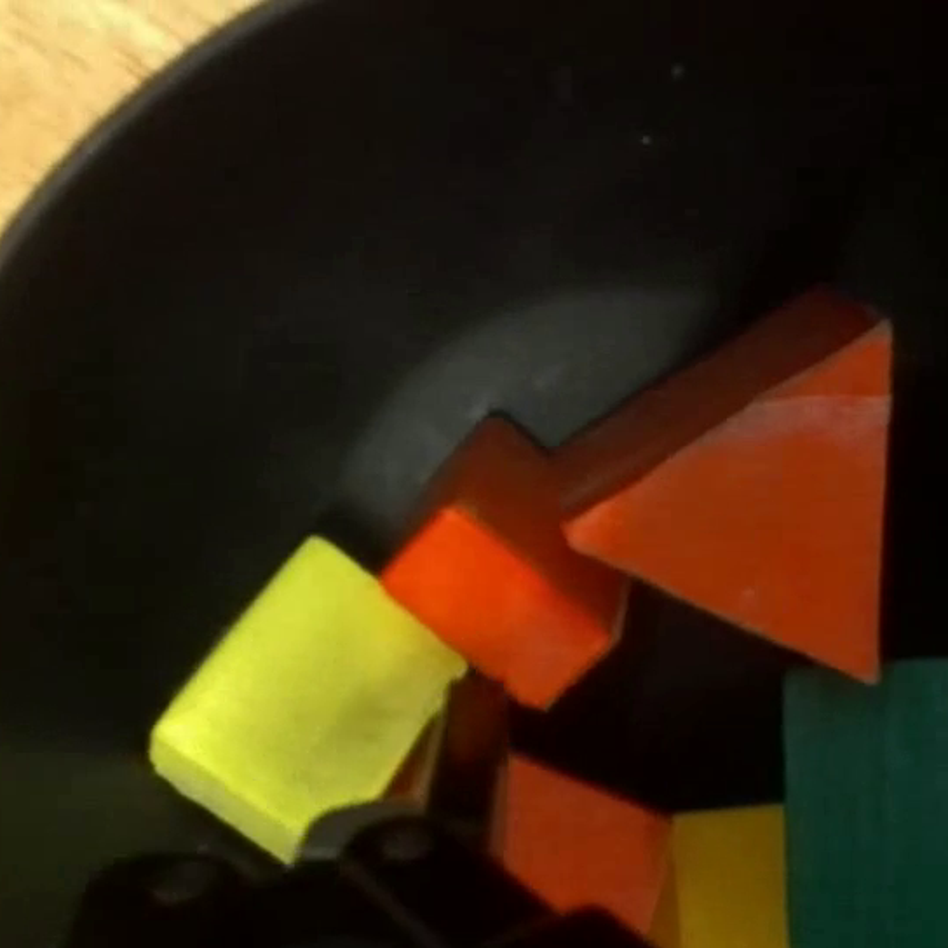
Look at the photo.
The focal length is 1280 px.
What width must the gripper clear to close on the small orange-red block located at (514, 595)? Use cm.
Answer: 2.9 centimeters
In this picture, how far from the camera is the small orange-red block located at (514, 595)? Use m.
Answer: 0.163 meters
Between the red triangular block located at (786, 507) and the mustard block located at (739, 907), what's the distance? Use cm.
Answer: 6.5 centimeters
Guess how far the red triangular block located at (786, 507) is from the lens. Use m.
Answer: 0.156 meters
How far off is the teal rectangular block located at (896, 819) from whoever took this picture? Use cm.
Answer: 16.5 centimeters
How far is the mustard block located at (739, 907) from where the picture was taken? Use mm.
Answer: 189 millimeters
